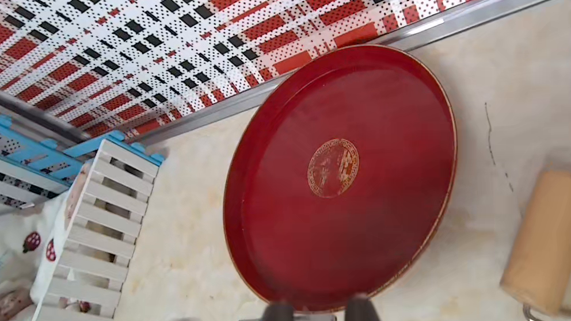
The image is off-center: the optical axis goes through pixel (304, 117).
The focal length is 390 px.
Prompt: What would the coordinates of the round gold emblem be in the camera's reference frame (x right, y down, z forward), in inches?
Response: (0.8, 2.5, 18.1)

